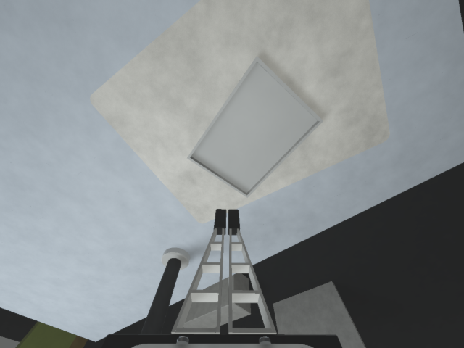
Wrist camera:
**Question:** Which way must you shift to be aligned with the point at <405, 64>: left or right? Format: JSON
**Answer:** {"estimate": "right"}

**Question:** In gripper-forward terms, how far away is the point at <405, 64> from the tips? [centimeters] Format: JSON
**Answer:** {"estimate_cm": 22.9}

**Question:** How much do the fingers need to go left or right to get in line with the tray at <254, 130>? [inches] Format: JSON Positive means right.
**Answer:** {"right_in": 2.1}

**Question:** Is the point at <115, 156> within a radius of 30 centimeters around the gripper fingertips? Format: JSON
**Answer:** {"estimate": false}

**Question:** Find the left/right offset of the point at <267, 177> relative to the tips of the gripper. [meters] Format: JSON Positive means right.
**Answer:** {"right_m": 0.094}

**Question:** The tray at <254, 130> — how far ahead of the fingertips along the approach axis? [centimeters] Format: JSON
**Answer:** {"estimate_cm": 23.2}

